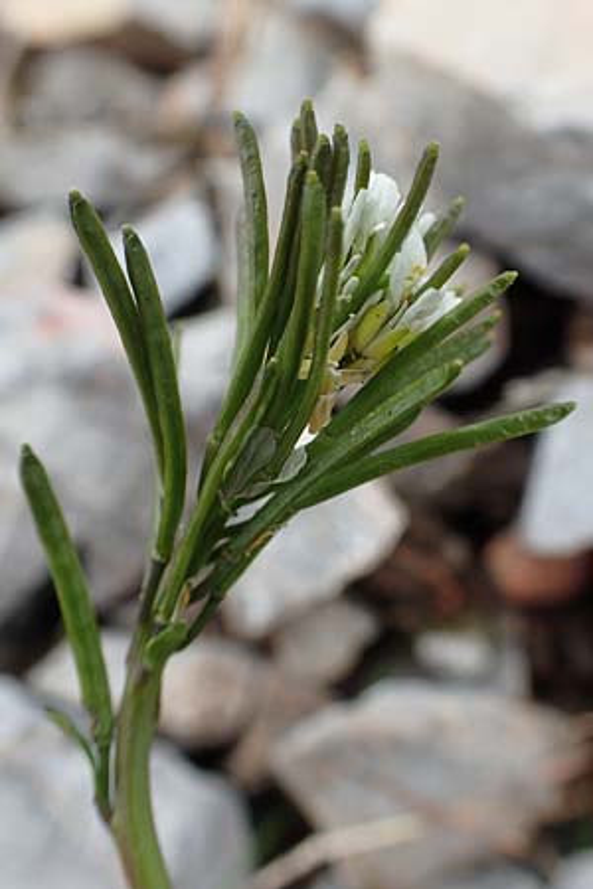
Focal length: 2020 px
Q1. Depth of the flower cluster @ <388, 297> from the viewer? No need to be exact.
A1. approximately 0.10 metres

Q2. Could you tell me how far apart point <248, 384> and the white flower @ <370, 212> really are? No need to be exact.
A2. approximately 0.01 metres

Q3. Point <360, 297> is how far from point <226, 461>? No need to be exact.
A3. approximately 0.01 metres

Q4. What distance is point <248, 384> from the camera at? No need to be exact.
A4. approximately 0.10 metres

Q5. So how far away from us is the white flower @ <370, 212> in this picture? No need to be exact.
A5. approximately 0.10 metres

